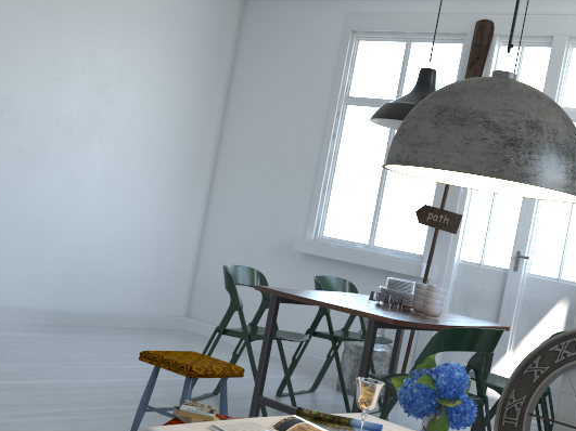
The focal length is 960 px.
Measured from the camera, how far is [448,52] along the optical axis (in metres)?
8.83

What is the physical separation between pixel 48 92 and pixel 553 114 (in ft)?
22.3

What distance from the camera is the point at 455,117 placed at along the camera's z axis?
2587 mm

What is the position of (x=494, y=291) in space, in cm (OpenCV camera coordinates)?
(177, 66, 822)

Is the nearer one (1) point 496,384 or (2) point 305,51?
(1) point 496,384

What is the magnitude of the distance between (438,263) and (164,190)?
305 cm

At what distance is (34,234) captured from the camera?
8.78 meters

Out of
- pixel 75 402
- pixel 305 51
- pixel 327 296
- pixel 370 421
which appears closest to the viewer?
pixel 370 421

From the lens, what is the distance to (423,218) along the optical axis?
844 centimetres

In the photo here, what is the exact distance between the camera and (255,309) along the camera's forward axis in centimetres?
982

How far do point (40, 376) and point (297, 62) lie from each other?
456 centimetres

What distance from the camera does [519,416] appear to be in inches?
207

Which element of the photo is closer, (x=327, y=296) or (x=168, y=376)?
(x=327, y=296)

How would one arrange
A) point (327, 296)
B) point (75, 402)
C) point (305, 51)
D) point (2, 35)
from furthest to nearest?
point (305, 51)
point (2, 35)
point (327, 296)
point (75, 402)

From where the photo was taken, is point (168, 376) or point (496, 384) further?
point (168, 376)

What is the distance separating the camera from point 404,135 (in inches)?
106

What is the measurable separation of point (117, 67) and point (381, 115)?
3825 millimetres

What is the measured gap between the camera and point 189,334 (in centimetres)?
1011

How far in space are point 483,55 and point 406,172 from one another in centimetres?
577

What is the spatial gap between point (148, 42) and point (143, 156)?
1.12 meters

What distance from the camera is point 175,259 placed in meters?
10.2

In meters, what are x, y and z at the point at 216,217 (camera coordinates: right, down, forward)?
(-0.77, 0.02, 10.32)

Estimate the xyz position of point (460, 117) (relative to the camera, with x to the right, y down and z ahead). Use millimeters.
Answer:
(461, -262, 2579)
